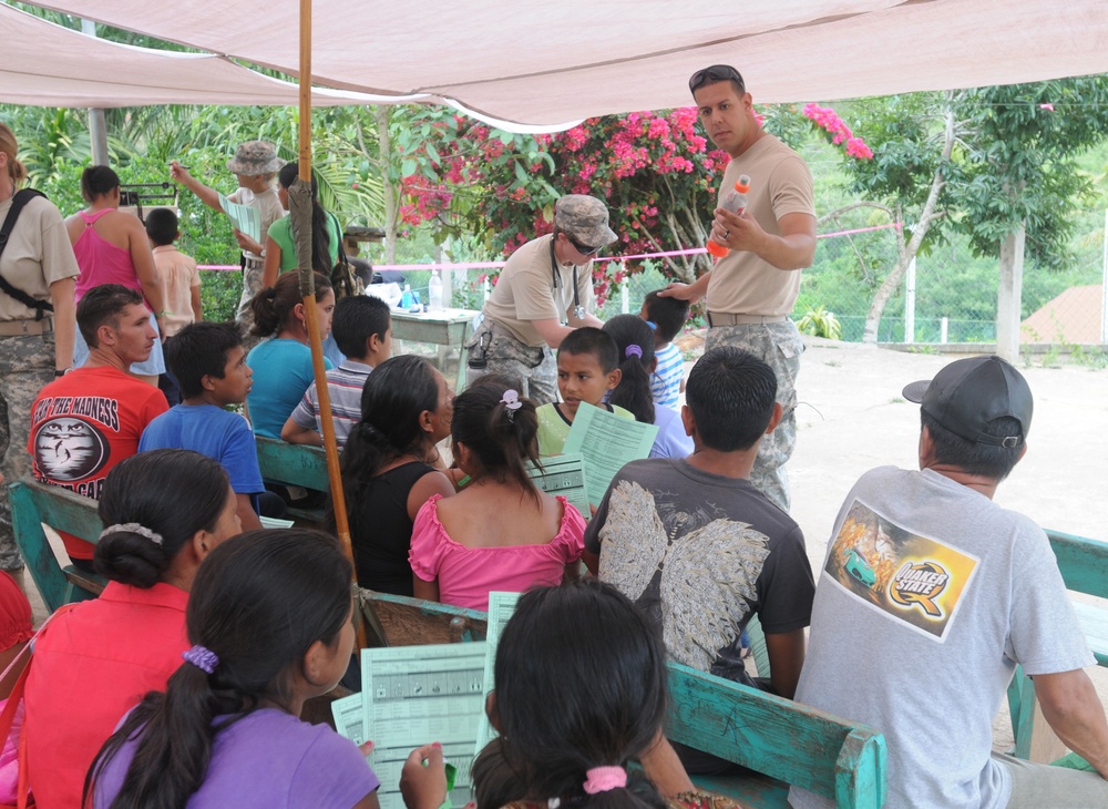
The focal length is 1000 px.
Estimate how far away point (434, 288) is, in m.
8.820
